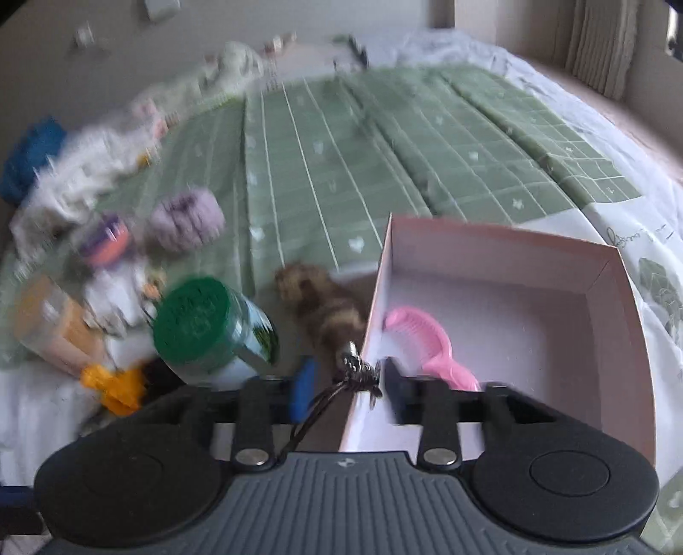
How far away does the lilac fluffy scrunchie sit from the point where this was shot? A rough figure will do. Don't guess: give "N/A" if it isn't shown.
About 282 millimeters
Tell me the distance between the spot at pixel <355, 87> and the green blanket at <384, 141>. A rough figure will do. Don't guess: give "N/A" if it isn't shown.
About 216 millimeters
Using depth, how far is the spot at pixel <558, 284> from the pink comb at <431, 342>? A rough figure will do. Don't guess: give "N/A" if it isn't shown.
About 130 millimeters
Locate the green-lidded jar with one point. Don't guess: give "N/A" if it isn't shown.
<204, 325>
